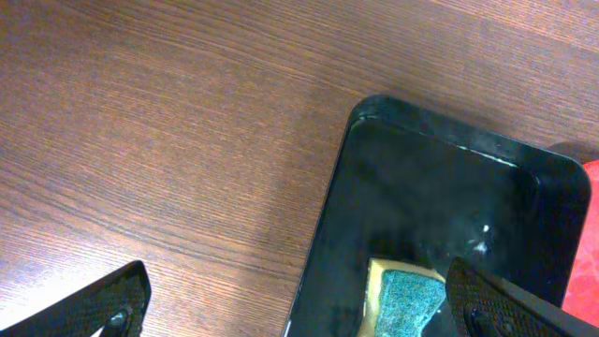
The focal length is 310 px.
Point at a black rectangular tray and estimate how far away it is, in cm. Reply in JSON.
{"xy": [449, 187], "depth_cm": 25.6}
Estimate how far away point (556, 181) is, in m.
0.24
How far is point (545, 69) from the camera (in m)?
0.27
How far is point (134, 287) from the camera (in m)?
0.09
